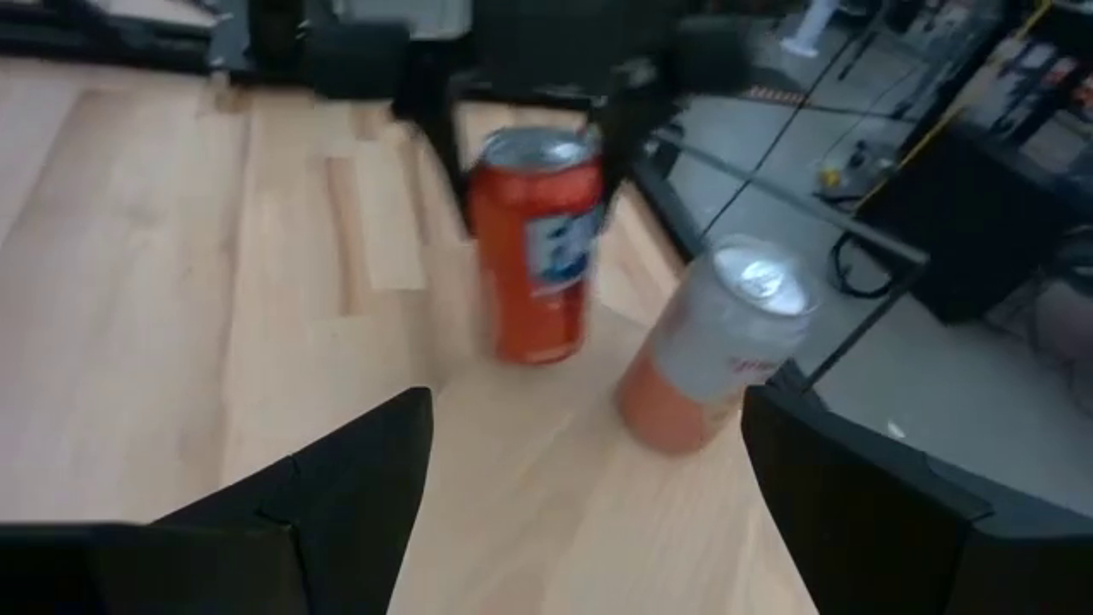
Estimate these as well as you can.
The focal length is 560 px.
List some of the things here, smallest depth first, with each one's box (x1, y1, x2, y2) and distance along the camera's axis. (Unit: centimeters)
- silver and red can: [470, 126, 603, 364], 25.3 cm
- silver and red can: [617, 236, 816, 454], 26.3 cm

